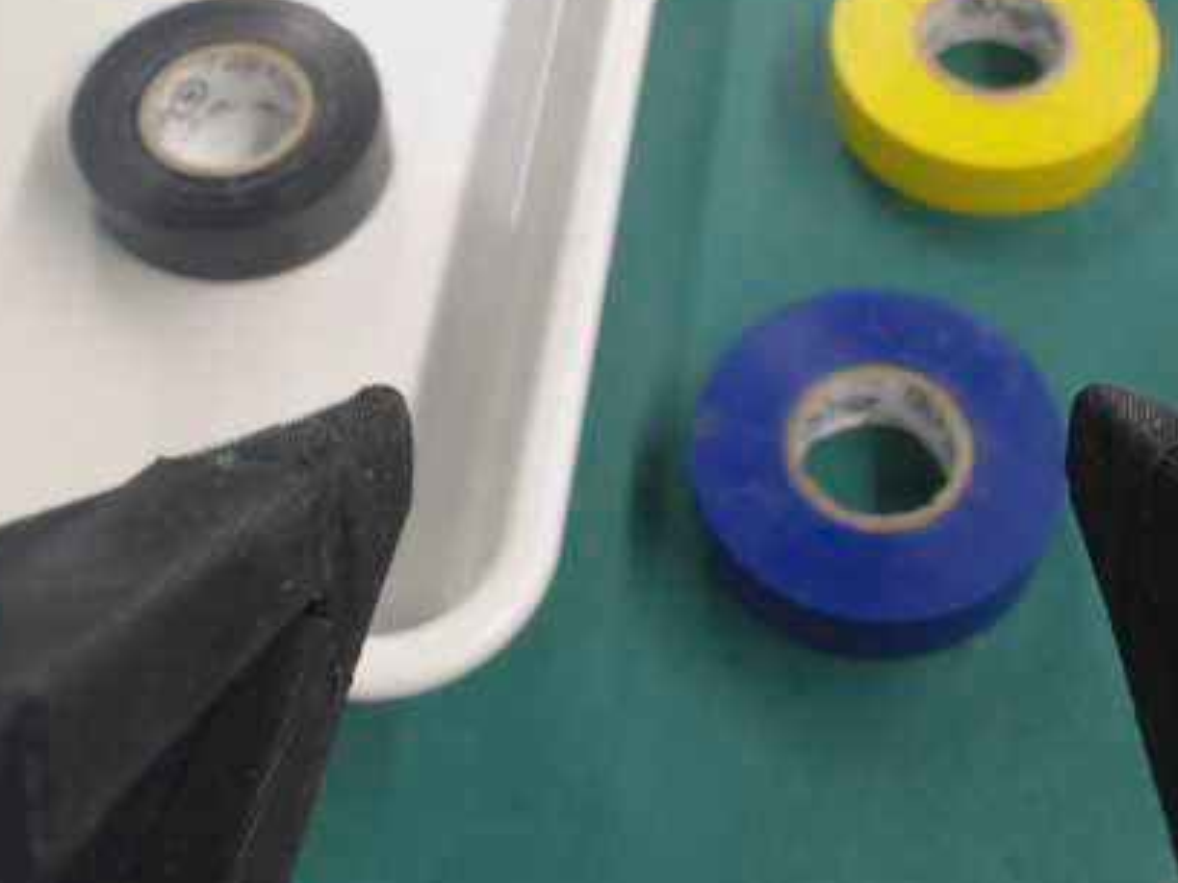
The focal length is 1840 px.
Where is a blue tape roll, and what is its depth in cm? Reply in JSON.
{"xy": [861, 587], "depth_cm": 34.5}
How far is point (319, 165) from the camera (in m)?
0.390
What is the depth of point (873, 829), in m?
0.339
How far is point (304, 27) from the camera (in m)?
0.408
